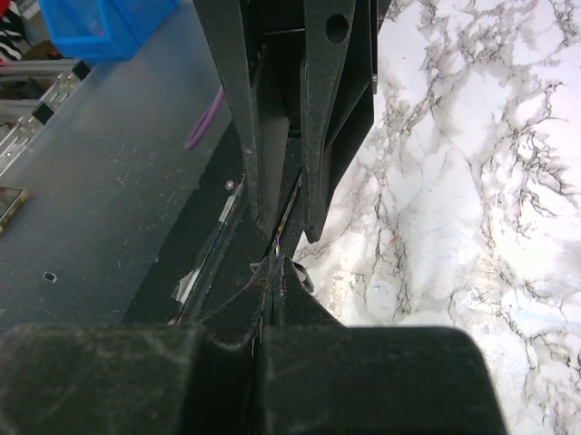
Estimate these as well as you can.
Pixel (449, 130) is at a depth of 383 mm.
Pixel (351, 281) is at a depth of 323 mm.
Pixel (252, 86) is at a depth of 141 mm.
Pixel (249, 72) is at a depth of 138 mm.
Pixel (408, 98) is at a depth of 424 mm.
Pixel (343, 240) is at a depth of 348 mm.
